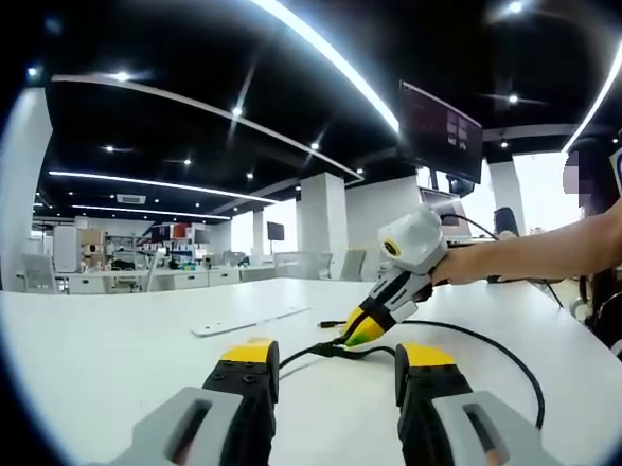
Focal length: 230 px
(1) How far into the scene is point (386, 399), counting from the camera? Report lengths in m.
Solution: ~0.15 m
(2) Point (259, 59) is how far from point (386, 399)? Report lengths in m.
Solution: ~2.71 m
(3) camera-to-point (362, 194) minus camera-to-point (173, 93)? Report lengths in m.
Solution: ~3.50 m
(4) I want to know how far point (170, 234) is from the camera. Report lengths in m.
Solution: ~4.01 m
